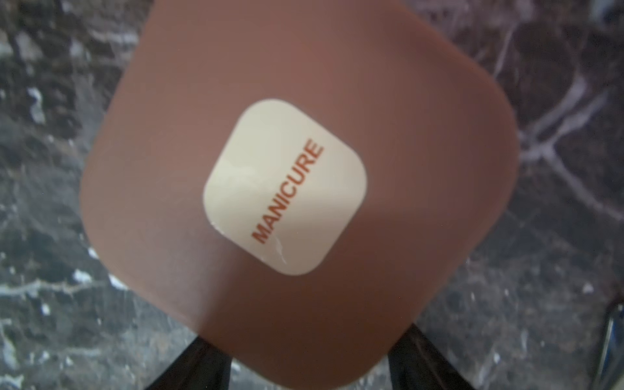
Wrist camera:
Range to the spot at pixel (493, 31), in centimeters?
7.7

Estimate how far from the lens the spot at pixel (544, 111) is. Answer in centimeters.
8.0

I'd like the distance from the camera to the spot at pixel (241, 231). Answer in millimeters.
64

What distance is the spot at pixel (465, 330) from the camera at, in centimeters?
9.6

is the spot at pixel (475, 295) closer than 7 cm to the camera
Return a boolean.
False

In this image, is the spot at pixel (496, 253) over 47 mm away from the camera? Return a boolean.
True

